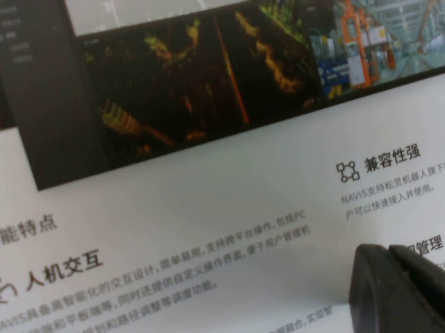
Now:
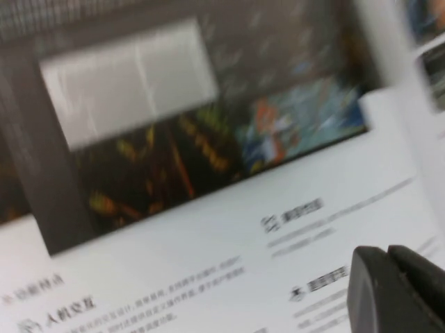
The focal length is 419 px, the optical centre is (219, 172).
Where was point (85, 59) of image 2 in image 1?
out of view
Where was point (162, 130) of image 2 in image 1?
[210, 27]
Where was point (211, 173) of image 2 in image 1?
[275, 95]
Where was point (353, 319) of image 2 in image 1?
on the gripper
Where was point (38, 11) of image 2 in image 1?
out of view
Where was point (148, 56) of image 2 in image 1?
out of view
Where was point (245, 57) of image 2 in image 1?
out of view
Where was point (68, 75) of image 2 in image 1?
out of view
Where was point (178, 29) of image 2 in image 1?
out of view
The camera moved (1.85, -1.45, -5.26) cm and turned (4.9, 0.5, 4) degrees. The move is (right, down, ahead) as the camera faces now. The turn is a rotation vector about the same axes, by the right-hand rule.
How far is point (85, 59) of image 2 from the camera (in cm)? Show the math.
Same point in image 1: out of view, so can't triangulate
Depth: about 17.5 cm
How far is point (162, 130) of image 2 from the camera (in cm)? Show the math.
Same point in image 1: (210, 27)
Lens distortion: small
With the camera's turn undone = (210, 27) rotated by (-4.9, -0.5, -4) degrees = (198, 67)
Parallax in y = 67 - 130 = -63 px
Pixels from centre = 67 - 172 = -105 px
Depth = (focal length * move down - pixels from centre * move ahead) / parallax = (419 * (-1.45) - (-105) * (-5.26)) / (-63) = (-607.55 - 552.3) / (-63) = -1159.85 / (-63) = 18.4 cm
